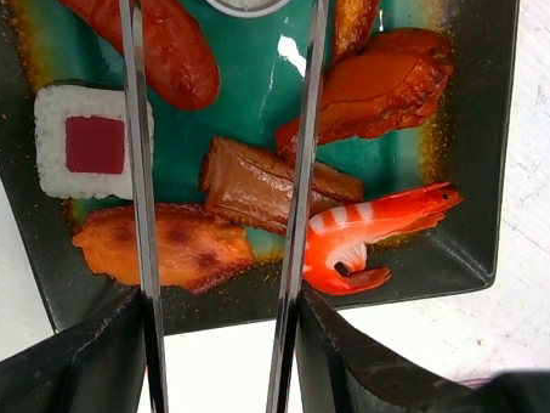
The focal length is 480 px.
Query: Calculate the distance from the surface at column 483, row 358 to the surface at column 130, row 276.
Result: Estimated: 20.5 cm.
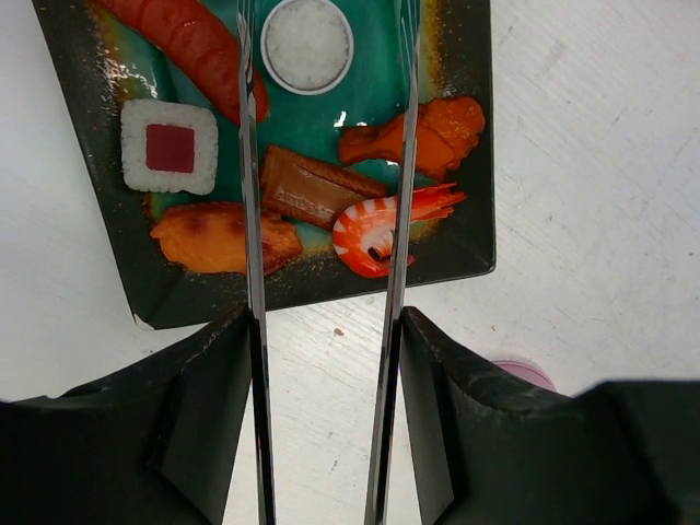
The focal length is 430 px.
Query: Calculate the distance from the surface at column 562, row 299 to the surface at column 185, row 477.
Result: Estimated: 27.7 cm.
